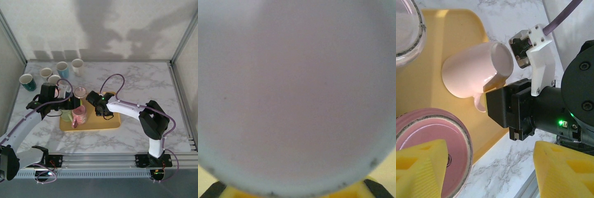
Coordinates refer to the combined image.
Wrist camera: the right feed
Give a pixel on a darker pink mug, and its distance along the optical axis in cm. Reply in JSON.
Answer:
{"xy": [428, 134], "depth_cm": 12.9}

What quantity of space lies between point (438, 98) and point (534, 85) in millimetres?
159

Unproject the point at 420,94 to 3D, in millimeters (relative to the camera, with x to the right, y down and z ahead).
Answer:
(-114, -7, 243)

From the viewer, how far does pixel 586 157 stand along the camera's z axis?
7.2 cm

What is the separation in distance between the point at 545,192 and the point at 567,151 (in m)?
0.022

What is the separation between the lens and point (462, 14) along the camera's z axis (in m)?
0.324

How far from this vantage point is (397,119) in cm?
12.1

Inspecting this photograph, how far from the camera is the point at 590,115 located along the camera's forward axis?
101 mm

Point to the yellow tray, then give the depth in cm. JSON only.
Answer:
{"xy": [461, 24], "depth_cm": 32.0}

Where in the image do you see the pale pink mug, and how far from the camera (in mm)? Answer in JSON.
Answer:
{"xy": [475, 70], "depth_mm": 226}

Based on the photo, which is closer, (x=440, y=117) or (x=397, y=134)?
(x=397, y=134)

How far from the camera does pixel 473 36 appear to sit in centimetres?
33.9

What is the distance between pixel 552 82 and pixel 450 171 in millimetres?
158

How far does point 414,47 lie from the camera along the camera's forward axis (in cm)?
13.2

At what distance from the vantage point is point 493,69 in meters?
0.211

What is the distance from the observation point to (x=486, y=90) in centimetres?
24.5

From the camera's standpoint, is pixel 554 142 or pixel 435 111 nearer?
pixel 435 111

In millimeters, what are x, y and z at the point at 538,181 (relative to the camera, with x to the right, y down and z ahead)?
(24, 45, 89)

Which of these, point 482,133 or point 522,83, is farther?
point 482,133

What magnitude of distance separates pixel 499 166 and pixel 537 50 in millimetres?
253
